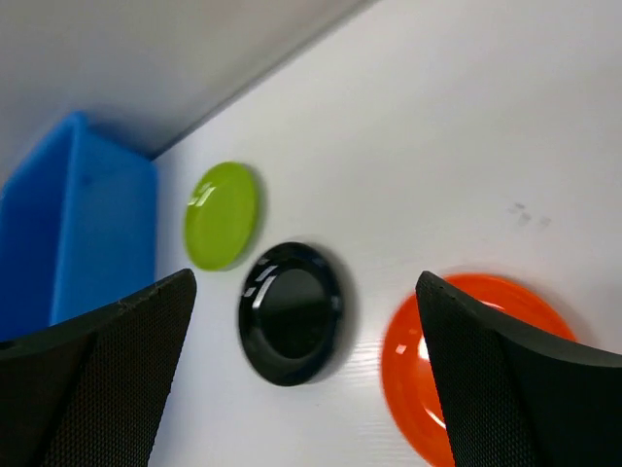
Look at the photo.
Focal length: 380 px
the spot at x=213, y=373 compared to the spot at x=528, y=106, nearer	spot at x=528, y=106
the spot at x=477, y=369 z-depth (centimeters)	9.1
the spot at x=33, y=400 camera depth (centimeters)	6.6
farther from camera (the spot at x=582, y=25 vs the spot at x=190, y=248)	spot at x=190, y=248
